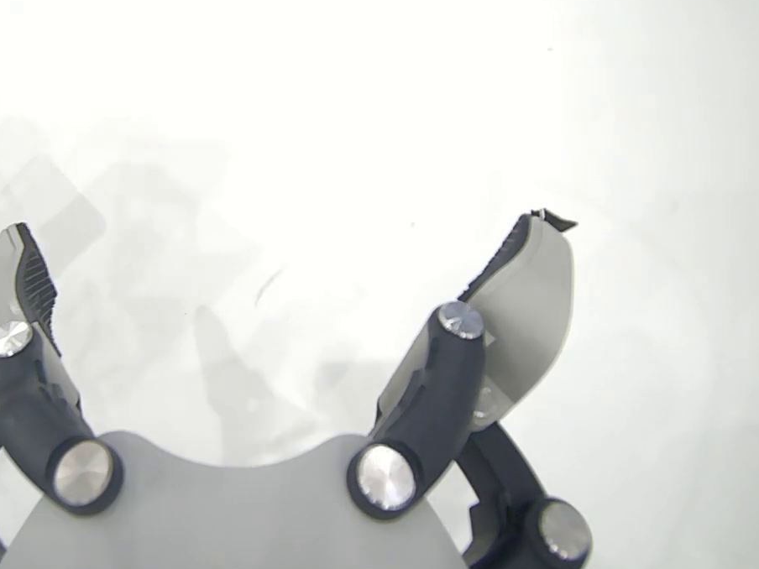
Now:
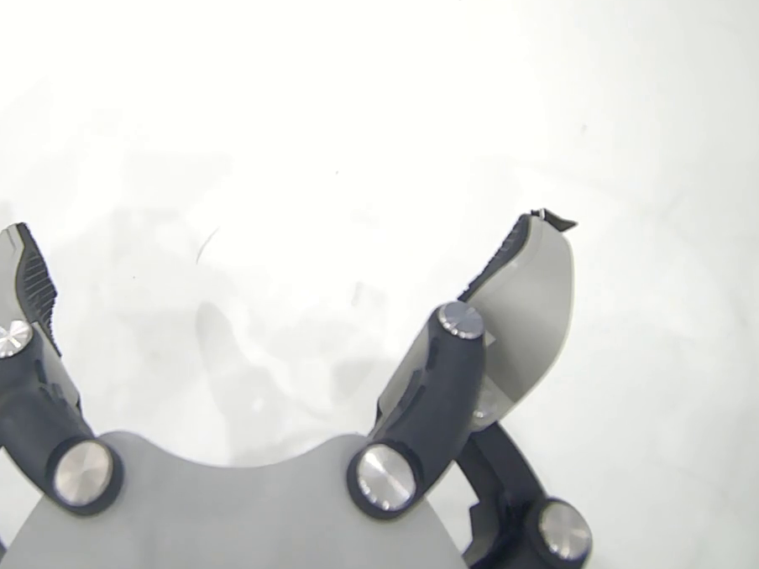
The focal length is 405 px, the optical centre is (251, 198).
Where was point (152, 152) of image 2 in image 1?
[196, 179]
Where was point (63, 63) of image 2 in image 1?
[100, 69]
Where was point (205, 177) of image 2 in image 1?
[254, 214]
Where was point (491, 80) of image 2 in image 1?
[569, 143]
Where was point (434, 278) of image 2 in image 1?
hidden
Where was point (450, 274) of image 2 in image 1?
hidden
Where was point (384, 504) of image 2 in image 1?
on the gripper
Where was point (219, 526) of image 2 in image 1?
on the gripper
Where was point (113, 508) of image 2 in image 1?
on the gripper
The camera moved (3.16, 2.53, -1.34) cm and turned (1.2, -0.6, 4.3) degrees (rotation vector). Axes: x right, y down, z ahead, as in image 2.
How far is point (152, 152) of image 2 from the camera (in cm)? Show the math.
Match in image 1: (196, 179)
Lens distortion: small
Corrected for the turn = (196, 179) rotated by (-1.2, 0.6, -4.3) degrees = (199, 192)
Shift in x = 199 - 152 = 47 px
Pixels from centre = 199 - 251 = -52 px
Depth = (focal length * move right - pixels from centre * move ahead) / shift = (405 * 3.16 - (-52) * (-1.34)) / 47 = (1279.8 - 69.68) / 47 = 1210.12 / 47 = 25.7 cm
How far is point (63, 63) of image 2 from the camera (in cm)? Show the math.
Match in image 1: (100, 69)
Lens distortion: small
Corrected for the turn = (100, 69) rotated by (-1.2, 0.6, -4.3) degrees = (97, 90)
Shift in x = 97 - 63 = 34 px
Pixels from centre = 97 - 251 = -154 px
Depth = (focal length * move right - pixels from centre * move ahead) / shift = (405 * 3.16 - (-154) * (-1.34)) / 34 = (1279.8 - 206.36) / 34 = 1073.44 / 34 = 31.6 cm
